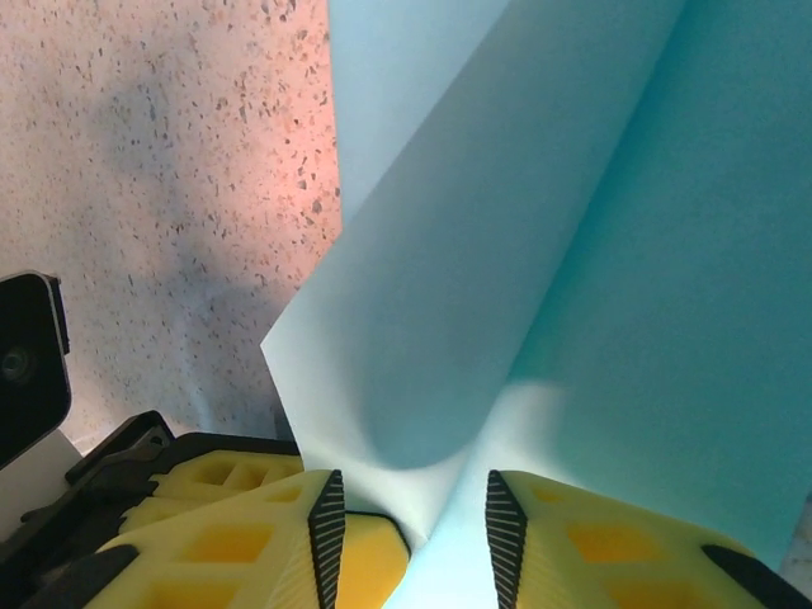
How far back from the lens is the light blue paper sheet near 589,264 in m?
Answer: Somewhere near 0.084 m.
